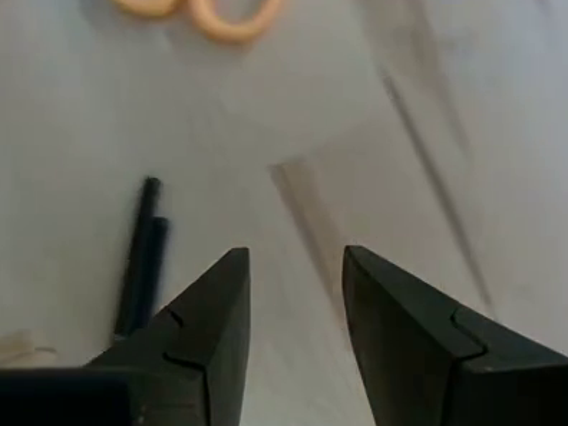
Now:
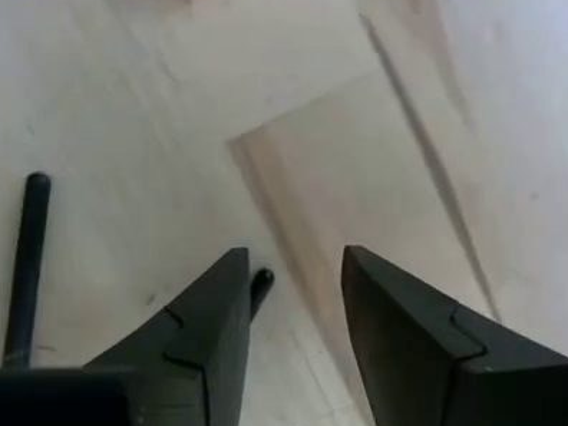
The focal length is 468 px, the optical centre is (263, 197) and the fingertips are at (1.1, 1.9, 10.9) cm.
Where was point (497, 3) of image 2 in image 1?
[491, 60]
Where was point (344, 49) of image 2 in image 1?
[364, 93]
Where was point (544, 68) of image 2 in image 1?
[533, 111]
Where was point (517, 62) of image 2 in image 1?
[509, 107]
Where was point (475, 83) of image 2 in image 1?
[474, 123]
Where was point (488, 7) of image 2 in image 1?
[484, 64]
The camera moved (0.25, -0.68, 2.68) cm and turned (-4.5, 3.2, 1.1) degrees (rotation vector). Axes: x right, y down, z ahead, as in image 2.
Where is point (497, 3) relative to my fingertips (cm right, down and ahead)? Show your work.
Same point in image 1: (491, 60)
Lens distortion: small
Without the rotation = (491, 60) rotated by (4.5, -3.2, -1.1) degrees = (462, 19)
Parallax in x = 462 - 497 = -35 px
Pixels from centre = 462 - 263 = 199 px
Depth = (focal length × move right - pixels from centre × move ahead) / parallax = (468 × 0.25 - 199 × 2.68) / (-35) = (117 - 533.32) / (-35) = -416.32 / (-35) = 11.9 cm
Right of the camera = (x - centre x) × depth / focal length = (497 - 263) × 11.9 / 468 = 6.0 cm
Down from the camera = (y - centre y) × depth / focal length = (3 - 197) × 11.9 / 468 = -4.9 cm
From the fingertips = (right, down, depth) - fingertips = (6.0, -4.9, 11.9) - (1.1, 1.9, 10.9) = (4.9, -6.8, 1.0) cm
Between the fingers? no
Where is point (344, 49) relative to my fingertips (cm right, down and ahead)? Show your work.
Same point in image 1: (364, 93)
Lens distortion: small
Without the rotation = (364, 93) rotated by (4.5, -3.2, -1.1) degrees = (336, 53)
Parallax in x = 336 - 344 = -8 px, too small to triangulate
Depth by eye ≈ 11.6 cm
Right of the camera = (x - centre x) × depth / focal length = (344 - 263) × 11.6 / 468 = 2.0 cm
Down from the camera = (y - centre y) × depth / focal length = (49 - 197) × 11.6 / 468 = -3.7 cm
From the fingertips = (right, down, depth) - fingertips = (2.0, -3.7, 11.6) - (1.1, 1.9, 10.9) = (0.9, -5.6, 0.7) cm
Between the fingers? no
